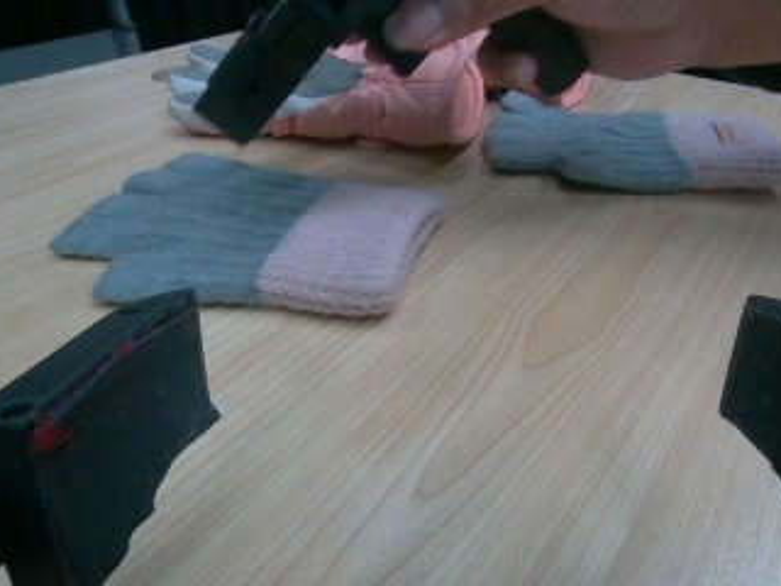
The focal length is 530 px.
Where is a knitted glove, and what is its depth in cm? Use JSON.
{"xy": [264, 238], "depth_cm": 22.0}
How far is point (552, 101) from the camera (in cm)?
35.2
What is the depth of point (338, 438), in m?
0.154
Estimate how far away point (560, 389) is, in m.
0.168
